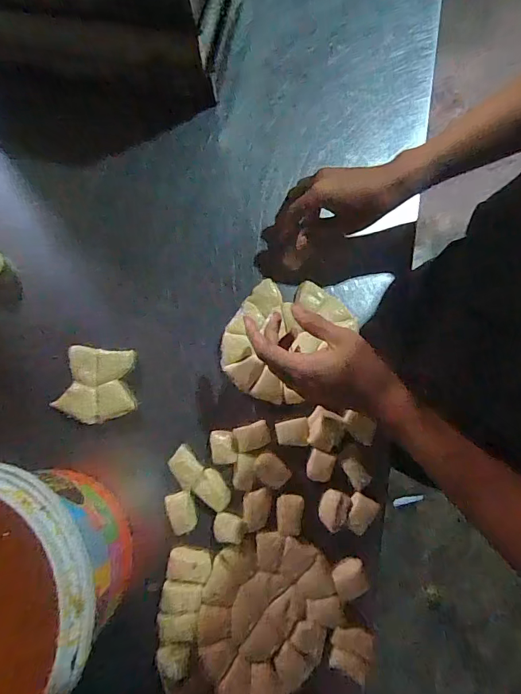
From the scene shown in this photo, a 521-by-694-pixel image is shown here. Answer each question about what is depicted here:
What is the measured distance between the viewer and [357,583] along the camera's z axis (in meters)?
0.454

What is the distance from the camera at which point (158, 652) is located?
456mm

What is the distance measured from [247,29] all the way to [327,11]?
0.432 feet

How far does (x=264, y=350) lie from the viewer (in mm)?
397

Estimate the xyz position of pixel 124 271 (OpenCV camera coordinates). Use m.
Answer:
(-0.182, -0.102, 0.546)

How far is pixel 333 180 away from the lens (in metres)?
0.433

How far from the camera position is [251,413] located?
1.632ft

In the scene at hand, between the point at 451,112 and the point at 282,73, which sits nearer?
the point at 282,73

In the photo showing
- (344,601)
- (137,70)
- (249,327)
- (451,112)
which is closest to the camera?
(249,327)

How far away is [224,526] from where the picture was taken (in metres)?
0.474

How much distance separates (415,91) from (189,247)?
1.297 ft

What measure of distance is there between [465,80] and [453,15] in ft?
0.820

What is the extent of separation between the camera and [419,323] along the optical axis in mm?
507

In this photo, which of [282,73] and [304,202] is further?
[282,73]

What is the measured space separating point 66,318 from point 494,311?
20.39 inches

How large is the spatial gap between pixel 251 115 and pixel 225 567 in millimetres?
580

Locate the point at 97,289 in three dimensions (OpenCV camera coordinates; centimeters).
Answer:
(-21.4, -7.6, 54.1)

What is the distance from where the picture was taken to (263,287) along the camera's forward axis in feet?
1.688

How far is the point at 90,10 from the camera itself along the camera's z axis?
0.464m

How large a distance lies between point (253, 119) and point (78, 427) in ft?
1.553

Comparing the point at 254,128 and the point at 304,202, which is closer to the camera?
the point at 304,202

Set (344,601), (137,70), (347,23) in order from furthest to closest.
1. (347,23)
2. (137,70)
3. (344,601)

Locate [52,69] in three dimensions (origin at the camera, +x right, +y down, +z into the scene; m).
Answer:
(-0.287, -0.384, 0.552)
